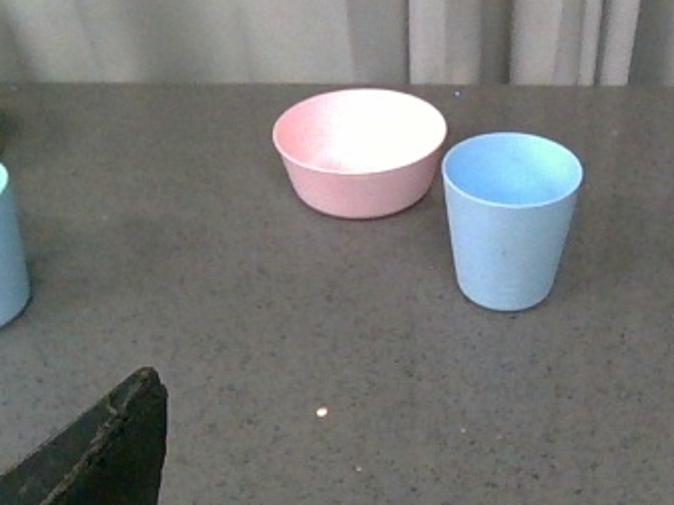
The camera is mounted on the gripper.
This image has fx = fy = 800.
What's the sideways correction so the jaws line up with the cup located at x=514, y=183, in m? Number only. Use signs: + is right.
0.043

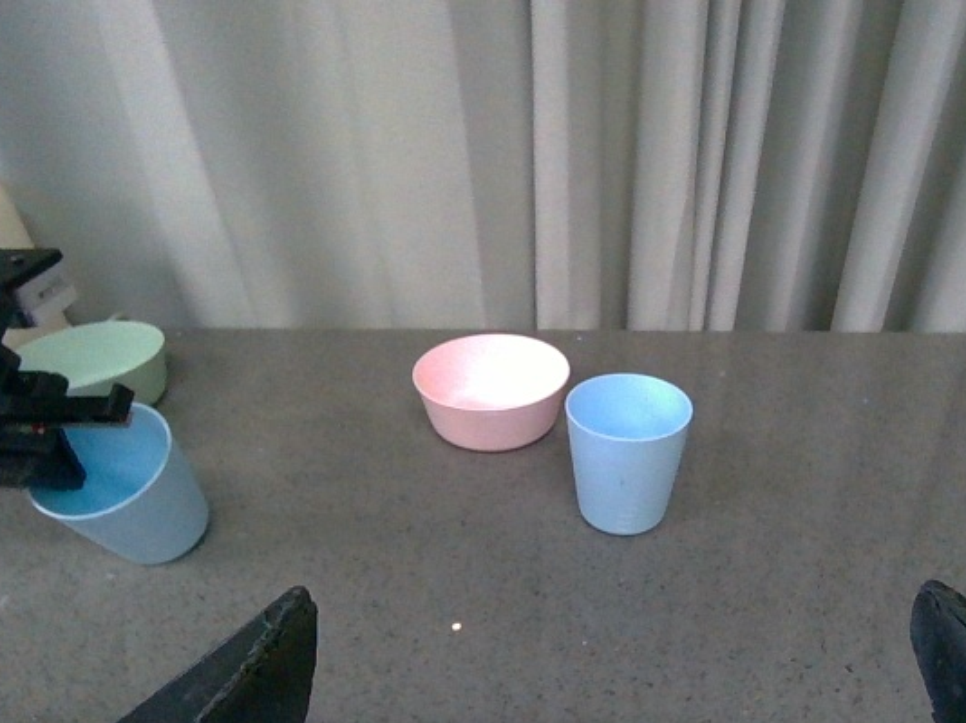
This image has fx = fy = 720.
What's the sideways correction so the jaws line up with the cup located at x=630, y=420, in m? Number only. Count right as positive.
0.043

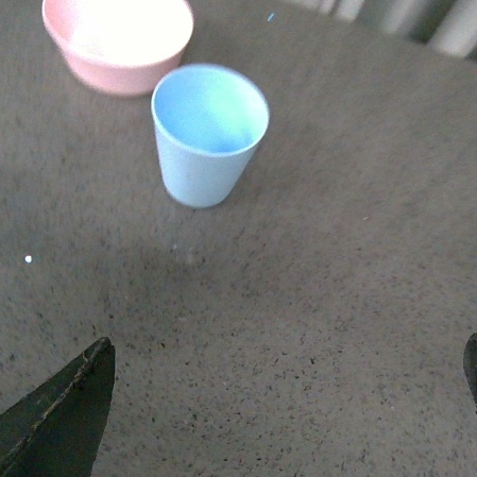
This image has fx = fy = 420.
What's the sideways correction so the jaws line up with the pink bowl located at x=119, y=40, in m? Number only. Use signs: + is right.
-0.136

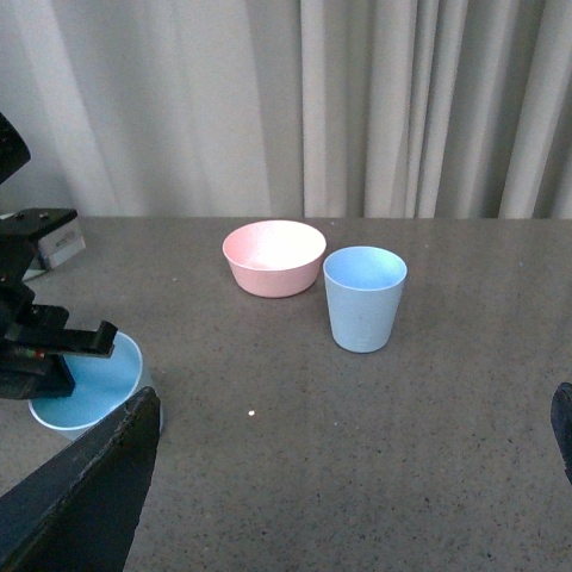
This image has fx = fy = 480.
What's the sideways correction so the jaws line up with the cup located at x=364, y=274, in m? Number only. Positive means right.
0.041

